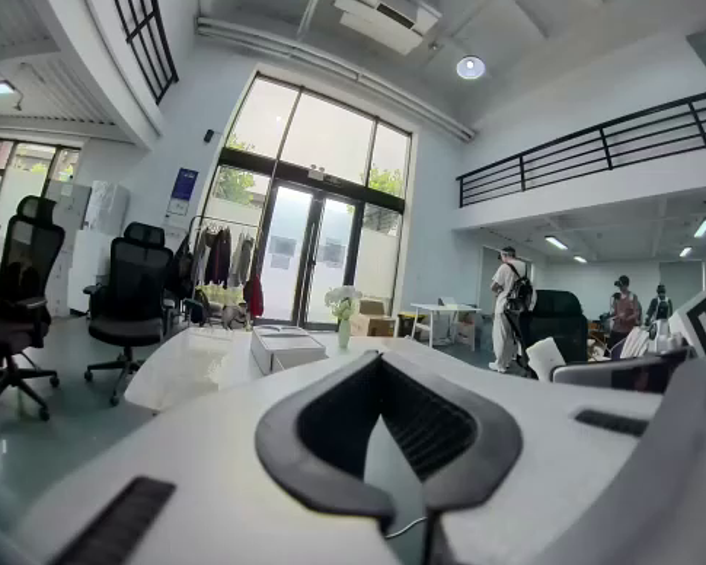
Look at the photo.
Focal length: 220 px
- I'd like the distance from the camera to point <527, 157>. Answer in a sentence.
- It's about 10 feet away.
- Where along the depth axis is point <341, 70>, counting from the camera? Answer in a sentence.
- It's roughly 10 feet from the lens.
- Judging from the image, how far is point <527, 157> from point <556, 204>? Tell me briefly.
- Around 4 feet.
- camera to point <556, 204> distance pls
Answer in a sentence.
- The camera is 8 feet from point <556, 204>.
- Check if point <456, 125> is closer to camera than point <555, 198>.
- no
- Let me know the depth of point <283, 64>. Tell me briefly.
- Close to 9 feet.
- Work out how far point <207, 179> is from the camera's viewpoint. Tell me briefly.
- Maybe 9 feet.
